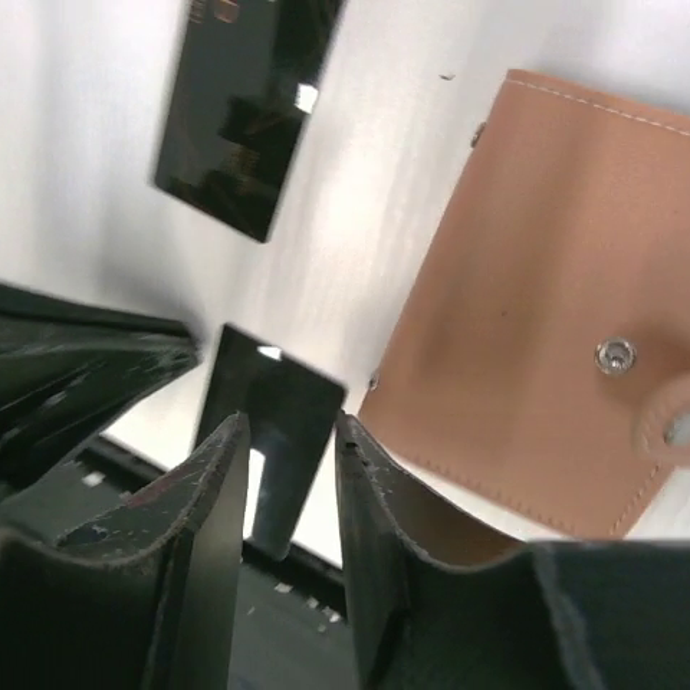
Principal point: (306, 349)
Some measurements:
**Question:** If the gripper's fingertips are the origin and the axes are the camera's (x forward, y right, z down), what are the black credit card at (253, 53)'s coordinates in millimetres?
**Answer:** (23, -12, -111)

